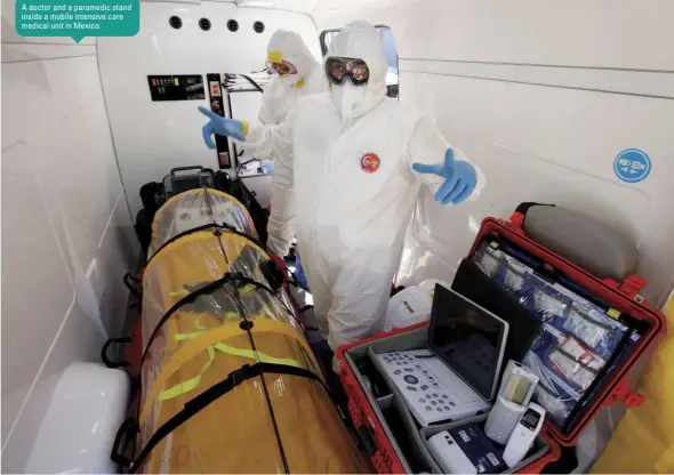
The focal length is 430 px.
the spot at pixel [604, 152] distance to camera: 1.47 meters
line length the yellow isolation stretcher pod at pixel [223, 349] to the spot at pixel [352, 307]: 0.79 meters
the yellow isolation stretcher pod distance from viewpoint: 1.43 meters
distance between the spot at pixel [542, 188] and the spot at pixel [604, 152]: 0.29 meters
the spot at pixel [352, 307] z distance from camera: 2.08 meters
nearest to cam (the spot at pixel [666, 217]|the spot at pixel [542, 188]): the spot at pixel [666, 217]
